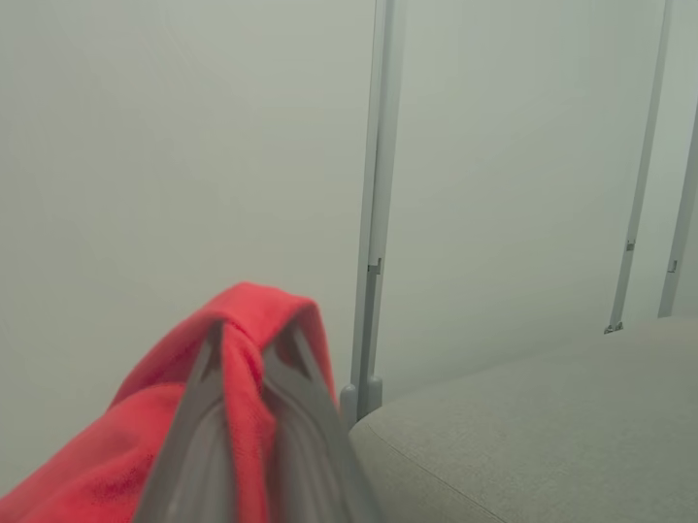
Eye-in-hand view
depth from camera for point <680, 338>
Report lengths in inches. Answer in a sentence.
Relative to the camera, point <680, 338> sits at a depth of 42.3 inches.
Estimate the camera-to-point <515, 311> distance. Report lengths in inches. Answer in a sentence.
The camera sees point <515, 311> at a depth of 51.1 inches.
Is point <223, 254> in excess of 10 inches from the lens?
yes
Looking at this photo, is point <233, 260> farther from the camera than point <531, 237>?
no
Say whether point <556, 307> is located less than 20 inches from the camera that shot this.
no
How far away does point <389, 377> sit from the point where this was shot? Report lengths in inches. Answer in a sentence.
Point <389, 377> is at a depth of 42.4 inches.
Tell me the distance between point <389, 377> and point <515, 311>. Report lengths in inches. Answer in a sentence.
The Euclidean distance from point <389, 377> to point <515, 311> measures 16.6 inches.
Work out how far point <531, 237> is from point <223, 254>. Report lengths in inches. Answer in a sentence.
The estimated distance from point <223, 254> to point <531, 237> is 32.7 inches.
